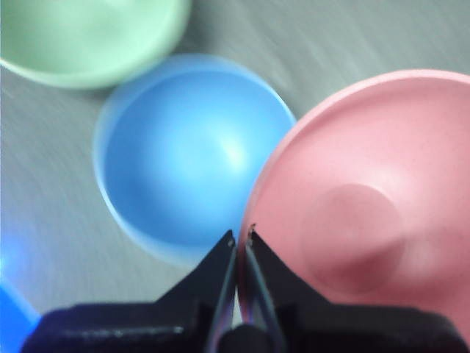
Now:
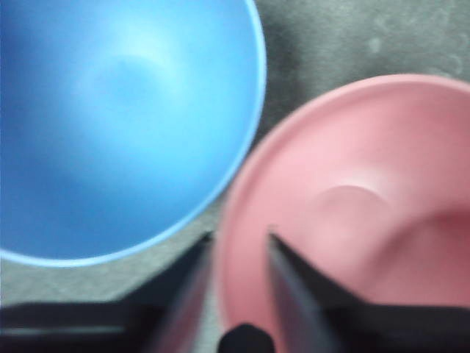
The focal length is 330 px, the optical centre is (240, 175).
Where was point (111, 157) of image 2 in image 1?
[180, 189]
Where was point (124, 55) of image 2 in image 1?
[205, 131]
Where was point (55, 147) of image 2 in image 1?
[152, 174]
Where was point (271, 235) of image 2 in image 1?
on the gripper
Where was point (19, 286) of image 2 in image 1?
[87, 254]
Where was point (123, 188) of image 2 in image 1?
[186, 211]
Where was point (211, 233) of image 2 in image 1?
on the gripper
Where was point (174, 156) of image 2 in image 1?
[220, 201]
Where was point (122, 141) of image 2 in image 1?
[188, 181]
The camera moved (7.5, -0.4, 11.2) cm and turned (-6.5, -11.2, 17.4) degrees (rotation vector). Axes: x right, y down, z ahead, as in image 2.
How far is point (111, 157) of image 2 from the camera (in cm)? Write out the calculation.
Match in image 1: (180, 189)
Lens distortion: small
Corrected for the turn = (180, 189) rotated by (6.5, 11.2, -17.4) degrees = (245, 159)
Shift in x = 245 - 111 = 134 px
Pixels from centre = 245 - 240 = 5 px
Depth = (focal length · move right - pixels from centre · move ahead) / shift = (330 · 7.5 - 5 · 11.2) / 134 = (2475 - 56) / 134 = 2419 / 134 = 18.1 cm
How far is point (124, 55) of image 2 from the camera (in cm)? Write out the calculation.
Match in image 1: (205, 131)
Lens distortion: small
Corrected for the turn = (205, 131) rotated by (6.5, 11.2, -17.4) degrees = (251, 96)
Shift in x = 251 - 124 = 127 px
Pixels from centre = 251 - 240 = 11 px
Depth = (focal length · move right - pixels from centre · move ahead) / shift = (330 · 7.5 - 11 · 11.2) / 127 = (2475 - 123.2) / 127 = 2351.8 / 127 = 18.5 cm
